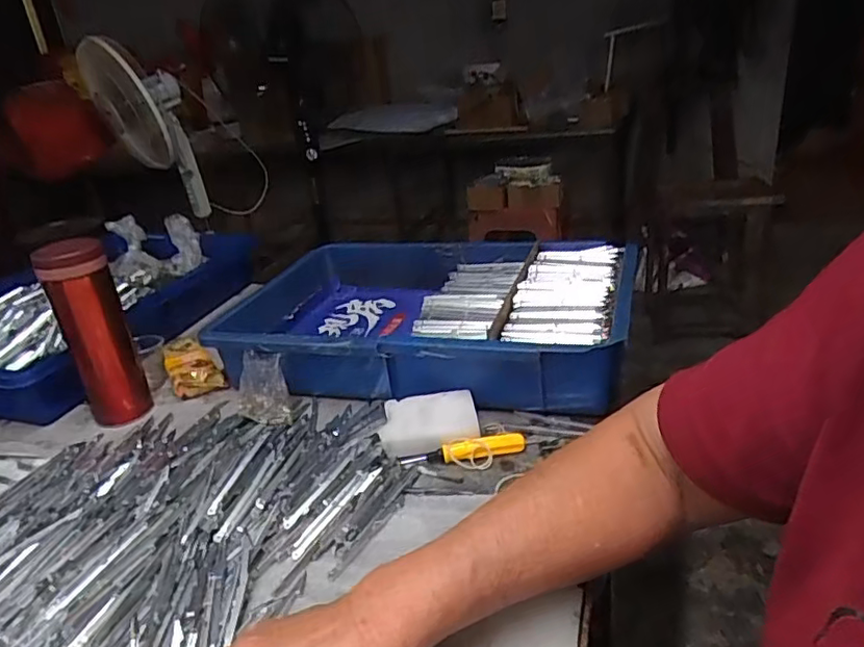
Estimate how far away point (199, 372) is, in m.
0.692
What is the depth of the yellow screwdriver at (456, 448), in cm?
51.9
